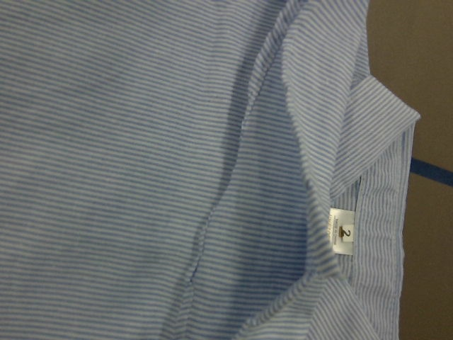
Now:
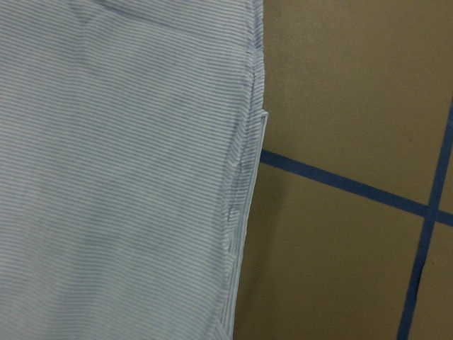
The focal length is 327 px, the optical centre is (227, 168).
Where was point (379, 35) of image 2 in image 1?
out of view
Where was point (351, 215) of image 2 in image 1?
out of view
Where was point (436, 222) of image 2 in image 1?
out of view
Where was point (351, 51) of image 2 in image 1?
out of view
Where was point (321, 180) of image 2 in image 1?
out of view
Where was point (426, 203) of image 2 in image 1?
out of view
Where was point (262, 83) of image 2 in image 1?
moved
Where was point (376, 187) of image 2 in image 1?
out of view
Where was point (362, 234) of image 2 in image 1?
out of view
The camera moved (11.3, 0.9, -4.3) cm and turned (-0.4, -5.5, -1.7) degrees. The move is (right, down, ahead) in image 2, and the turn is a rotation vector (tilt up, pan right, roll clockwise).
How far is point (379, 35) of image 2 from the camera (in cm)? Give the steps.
Match in image 1: out of view, so can't triangulate
Depth by eye ~ 26.8 cm
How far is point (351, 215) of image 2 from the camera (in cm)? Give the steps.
Match in image 1: out of view, so can't triangulate
Depth by eye ~ 25.2 cm
